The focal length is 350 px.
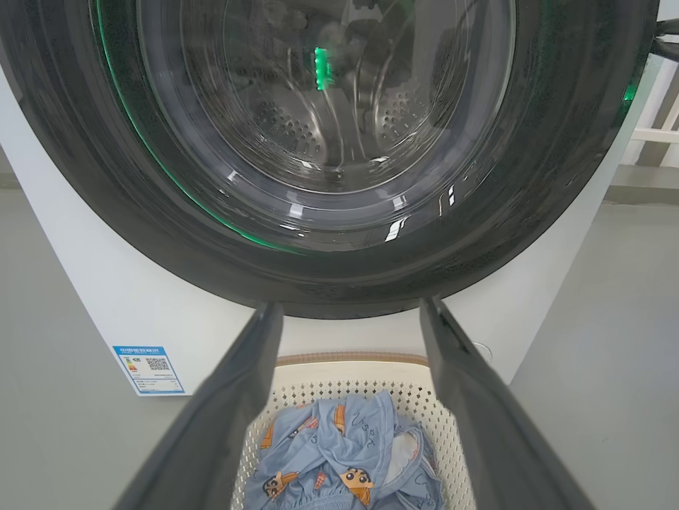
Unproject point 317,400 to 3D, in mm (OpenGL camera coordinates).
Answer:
(-25, -178, -429)

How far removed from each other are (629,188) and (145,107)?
1465 mm

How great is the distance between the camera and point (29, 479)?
0.445 m

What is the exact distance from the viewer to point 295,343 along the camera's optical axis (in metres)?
0.456

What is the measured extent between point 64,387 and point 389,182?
59.1cm

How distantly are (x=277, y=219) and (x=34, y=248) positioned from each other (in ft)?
2.816

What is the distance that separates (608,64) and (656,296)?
77.4cm

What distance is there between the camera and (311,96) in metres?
0.329

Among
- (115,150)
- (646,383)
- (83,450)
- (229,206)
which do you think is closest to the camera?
(115,150)

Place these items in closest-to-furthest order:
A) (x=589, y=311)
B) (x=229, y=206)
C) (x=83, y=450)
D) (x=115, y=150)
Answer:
(x=115, y=150), (x=229, y=206), (x=83, y=450), (x=589, y=311)

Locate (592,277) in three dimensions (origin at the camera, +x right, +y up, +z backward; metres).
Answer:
(0.618, -0.056, -0.803)

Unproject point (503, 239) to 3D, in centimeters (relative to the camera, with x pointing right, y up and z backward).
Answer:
(15.7, 1.4, -32.2)

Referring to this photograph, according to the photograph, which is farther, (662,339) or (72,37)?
(662,339)

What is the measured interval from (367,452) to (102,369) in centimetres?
46.0

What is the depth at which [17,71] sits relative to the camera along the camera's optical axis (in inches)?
9.76

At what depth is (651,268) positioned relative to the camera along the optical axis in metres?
0.828

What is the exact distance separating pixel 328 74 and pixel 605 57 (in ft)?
0.726

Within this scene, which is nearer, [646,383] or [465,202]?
[465,202]

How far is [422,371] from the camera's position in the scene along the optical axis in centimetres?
43.9

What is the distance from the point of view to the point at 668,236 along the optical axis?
966mm

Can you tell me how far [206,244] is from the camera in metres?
0.336

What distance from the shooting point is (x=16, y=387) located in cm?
55.5
